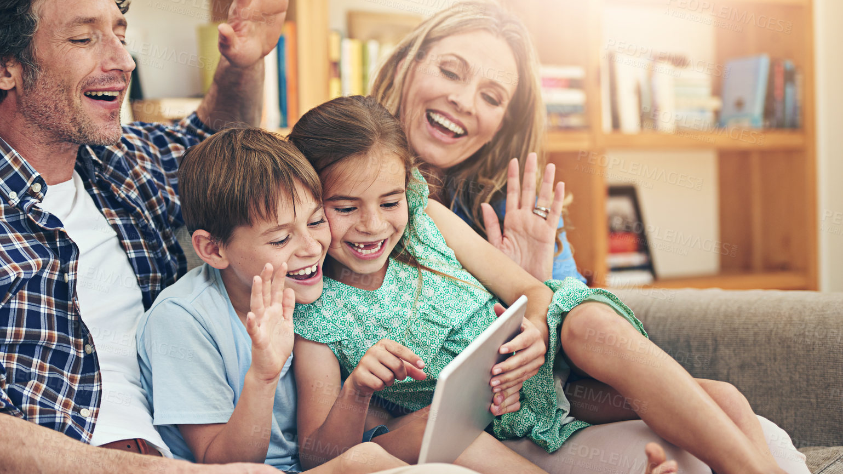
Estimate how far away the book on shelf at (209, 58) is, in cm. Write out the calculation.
Opposite edges: (204, 24), (207, 91)
True size ≈ 21.2 cm
Size in pixels = sqrt((207 - 204)^2 + (91 - 24)^2) = 67 px
Focal length ≈ 760 px
Distance = focal length * true size / size in pixels = 760 * 21.2 / 67 = 240.5 cm
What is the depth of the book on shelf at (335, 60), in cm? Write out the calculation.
Opposite edges: (334, 30), (334, 98)
True size ≈ 21.8 cm
Size in pixels = 98 - 30 = 68 px
Distance = focal length * true size / size in pixels = 760 * 21.8 / 68 = 243.6 cm
